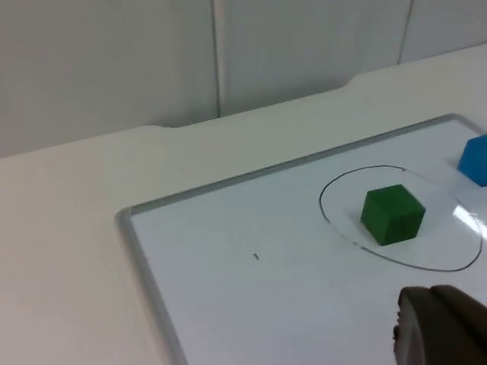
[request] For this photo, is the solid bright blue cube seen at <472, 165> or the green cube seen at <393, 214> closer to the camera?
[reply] The green cube
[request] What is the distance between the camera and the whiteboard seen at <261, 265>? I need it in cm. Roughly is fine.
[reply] 54 centimeters
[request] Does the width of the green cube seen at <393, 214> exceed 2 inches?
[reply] Yes
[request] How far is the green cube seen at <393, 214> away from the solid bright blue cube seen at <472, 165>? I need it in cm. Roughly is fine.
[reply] 20 centimeters
